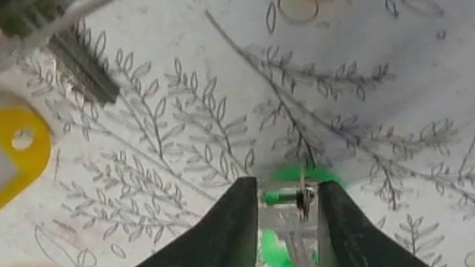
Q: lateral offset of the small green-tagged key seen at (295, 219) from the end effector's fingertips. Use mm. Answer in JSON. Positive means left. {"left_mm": -2}
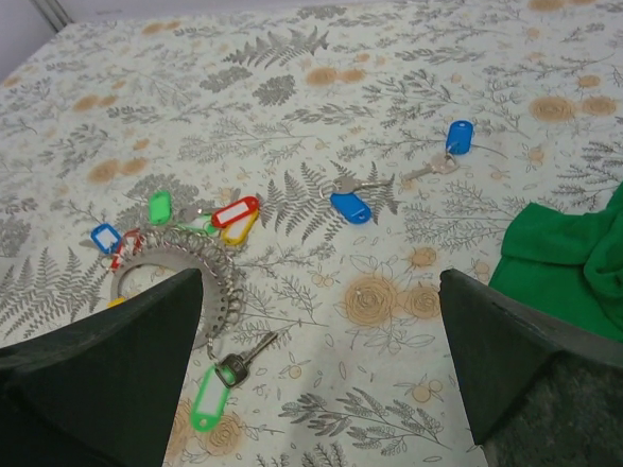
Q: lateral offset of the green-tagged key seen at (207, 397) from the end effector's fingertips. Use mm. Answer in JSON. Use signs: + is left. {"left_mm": 83}
